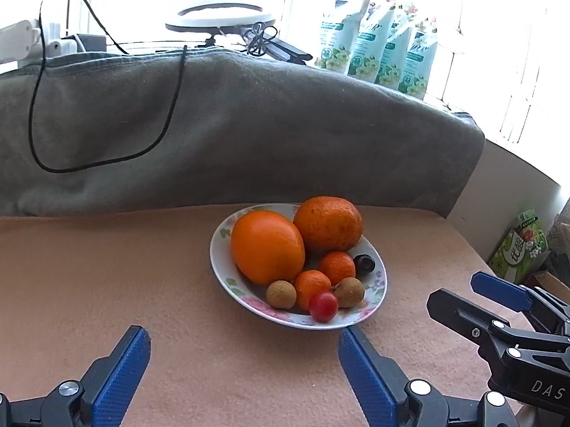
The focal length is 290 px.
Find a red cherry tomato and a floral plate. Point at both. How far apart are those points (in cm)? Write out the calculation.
Red cherry tomato: pixel (324, 306), depth ≈ 22.1 cm
Floral plate: pixel (224, 285), depth ≈ 23.7 cm
Offset in the image plane ≈ 8.1 cm
Depth offset = 23.7 - 22.1 = 1.6 cm
Straight-line distance = sqrt(offset in the image plane^2 + depth offset^2) = sqrt(8.1^2 + 1.6^2) = 8.3 cm
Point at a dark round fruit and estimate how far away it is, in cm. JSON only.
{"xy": [365, 264], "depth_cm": 27.1}
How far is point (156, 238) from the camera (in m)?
0.312
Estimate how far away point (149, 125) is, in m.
0.268
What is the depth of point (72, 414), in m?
0.061
